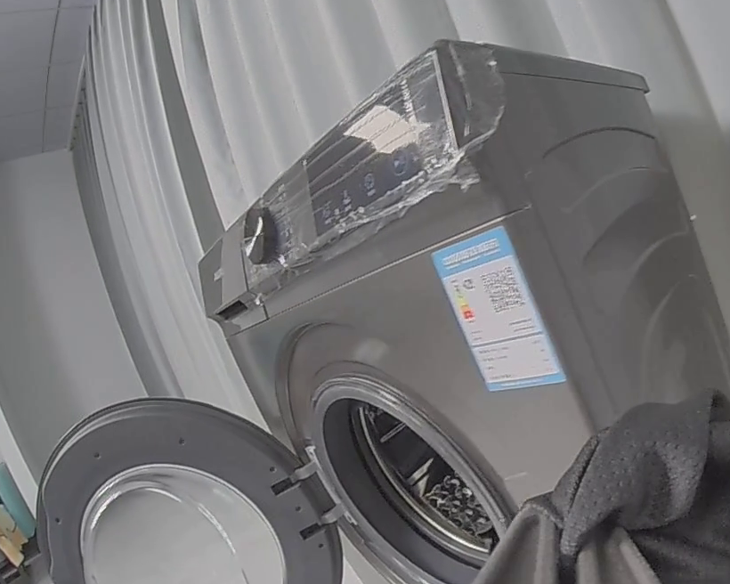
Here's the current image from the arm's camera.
how far is pixel <393, 328> from pixel <680, 325> in real life
Answer in cm. Just the number.
29.0

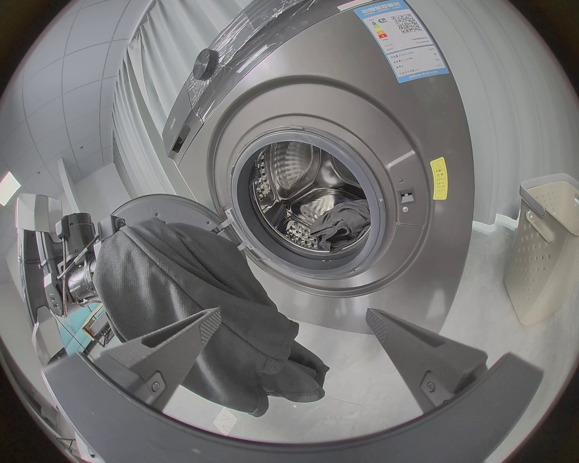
how far is pixel <205, 221> from pixel <399, 170> in real life
Answer in cm. Just the number.
40.3

